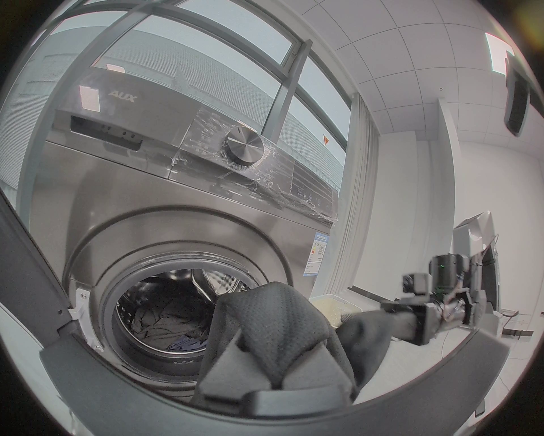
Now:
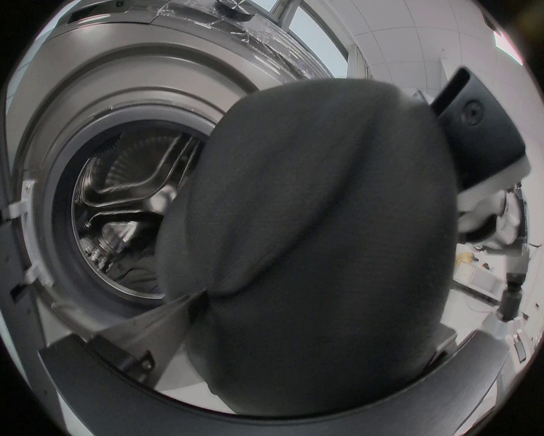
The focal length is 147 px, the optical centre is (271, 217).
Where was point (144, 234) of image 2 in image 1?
[163, 297]
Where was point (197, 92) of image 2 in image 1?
[217, 243]
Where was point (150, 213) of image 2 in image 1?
[168, 279]
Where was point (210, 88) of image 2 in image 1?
[227, 239]
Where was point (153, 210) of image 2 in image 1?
[171, 277]
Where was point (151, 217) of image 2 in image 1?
[169, 282]
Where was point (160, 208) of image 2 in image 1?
[177, 275]
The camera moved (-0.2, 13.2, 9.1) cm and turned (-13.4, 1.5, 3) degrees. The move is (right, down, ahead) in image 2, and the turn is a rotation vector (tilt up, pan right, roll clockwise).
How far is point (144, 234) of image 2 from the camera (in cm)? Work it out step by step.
Match in image 1: (163, 297)
Lens distortion: too large to triangulate
Depth by eye ≈ 31.5 cm
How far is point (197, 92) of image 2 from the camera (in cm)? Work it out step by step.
Match in image 1: (217, 243)
Lens distortion: too large to triangulate
Depth by eye ≈ 12.2 cm
